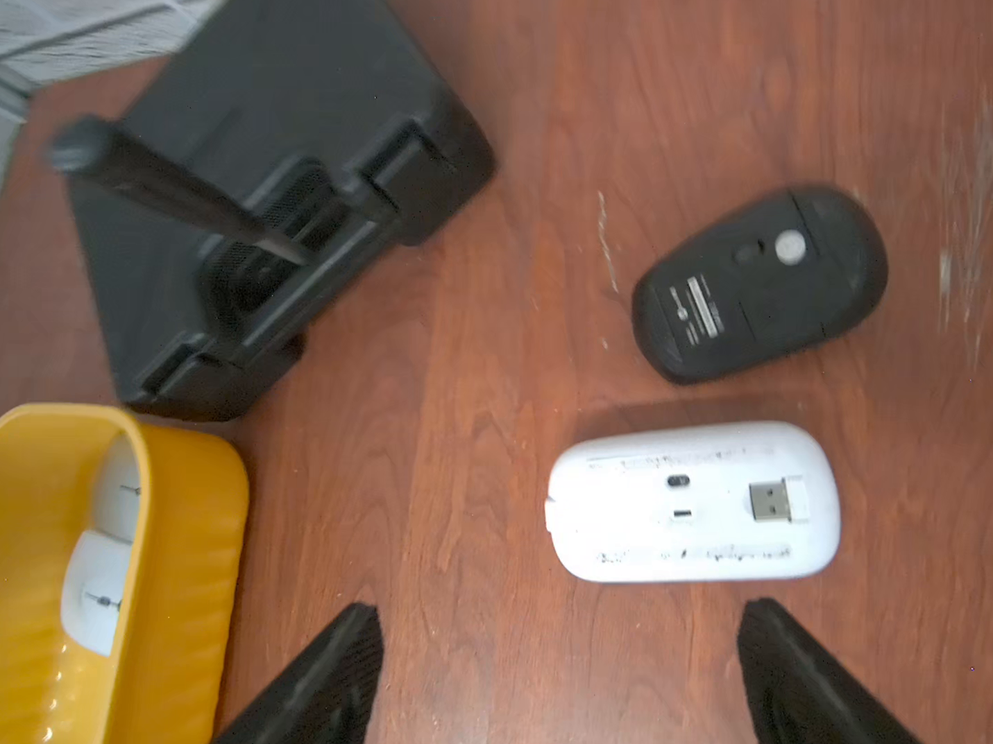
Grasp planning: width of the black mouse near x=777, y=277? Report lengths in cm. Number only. 6.0
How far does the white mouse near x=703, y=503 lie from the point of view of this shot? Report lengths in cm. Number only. 18.4
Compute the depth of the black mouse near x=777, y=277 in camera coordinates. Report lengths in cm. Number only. 18.8
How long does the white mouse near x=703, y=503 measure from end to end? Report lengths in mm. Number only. 115
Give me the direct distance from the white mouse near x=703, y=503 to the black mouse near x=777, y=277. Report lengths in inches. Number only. 3.5
